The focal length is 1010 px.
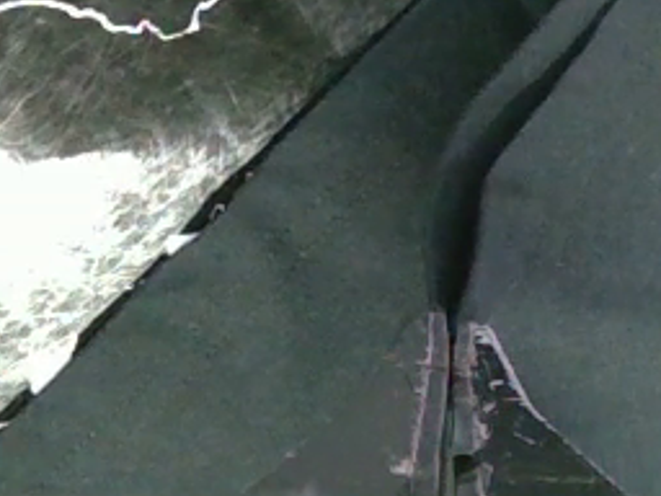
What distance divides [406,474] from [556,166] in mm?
112

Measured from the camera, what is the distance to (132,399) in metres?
0.20

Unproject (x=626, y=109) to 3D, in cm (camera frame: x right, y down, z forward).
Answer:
(5.7, -2.7, 18.9)

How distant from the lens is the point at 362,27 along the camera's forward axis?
0.18 metres

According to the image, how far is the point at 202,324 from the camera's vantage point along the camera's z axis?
20.0cm

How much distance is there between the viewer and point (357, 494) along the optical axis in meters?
0.08

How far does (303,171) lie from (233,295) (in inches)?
1.10

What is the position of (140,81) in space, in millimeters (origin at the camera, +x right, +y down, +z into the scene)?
(-32, -29, 179)

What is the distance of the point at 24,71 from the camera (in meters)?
0.17

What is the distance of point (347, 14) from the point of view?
7.23 inches

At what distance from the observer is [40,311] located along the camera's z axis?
0.19 meters

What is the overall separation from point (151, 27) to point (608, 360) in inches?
4.55

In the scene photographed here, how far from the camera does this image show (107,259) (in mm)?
193

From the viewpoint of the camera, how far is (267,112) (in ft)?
0.62

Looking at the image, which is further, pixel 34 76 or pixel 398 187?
pixel 398 187

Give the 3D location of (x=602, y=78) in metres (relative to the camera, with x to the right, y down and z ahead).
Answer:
(0.052, -0.032, 0.185)

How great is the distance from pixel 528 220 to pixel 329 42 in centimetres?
5.0

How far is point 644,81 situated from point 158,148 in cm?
9.2

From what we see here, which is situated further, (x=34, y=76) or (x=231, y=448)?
(x=231, y=448)
